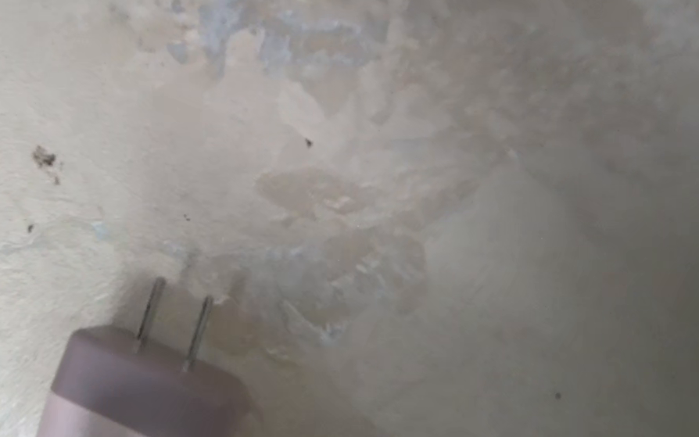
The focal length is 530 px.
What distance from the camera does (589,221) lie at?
151mm

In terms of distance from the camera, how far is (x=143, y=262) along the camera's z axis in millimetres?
136

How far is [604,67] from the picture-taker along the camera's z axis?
6.21 inches

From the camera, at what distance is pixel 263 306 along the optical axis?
138 millimetres

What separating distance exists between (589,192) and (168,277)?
107 millimetres

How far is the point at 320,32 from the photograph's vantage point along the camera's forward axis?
151mm

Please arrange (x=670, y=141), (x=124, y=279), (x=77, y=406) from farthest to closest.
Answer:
(x=670, y=141) → (x=124, y=279) → (x=77, y=406)

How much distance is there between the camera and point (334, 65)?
0.493 ft

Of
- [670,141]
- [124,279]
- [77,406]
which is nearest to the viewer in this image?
[77,406]

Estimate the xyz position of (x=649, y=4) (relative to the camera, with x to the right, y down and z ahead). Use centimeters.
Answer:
(7.2, -5.1, 16.2)

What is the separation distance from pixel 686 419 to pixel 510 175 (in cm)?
6.2

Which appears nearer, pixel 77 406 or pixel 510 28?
pixel 77 406

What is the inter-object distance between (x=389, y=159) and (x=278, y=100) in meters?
0.033

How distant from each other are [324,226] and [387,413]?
4.5 centimetres

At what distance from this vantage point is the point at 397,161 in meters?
0.148

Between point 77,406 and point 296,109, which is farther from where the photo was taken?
point 296,109

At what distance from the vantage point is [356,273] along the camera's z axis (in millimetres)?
142

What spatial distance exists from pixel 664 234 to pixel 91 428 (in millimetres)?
140

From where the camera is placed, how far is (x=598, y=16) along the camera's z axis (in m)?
0.160

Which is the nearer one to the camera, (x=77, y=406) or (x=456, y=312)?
(x=77, y=406)

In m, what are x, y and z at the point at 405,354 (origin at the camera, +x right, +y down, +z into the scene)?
(0.012, 0.031, 0.141)

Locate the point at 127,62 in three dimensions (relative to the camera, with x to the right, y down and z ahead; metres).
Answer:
(-0.065, -0.043, 0.144)
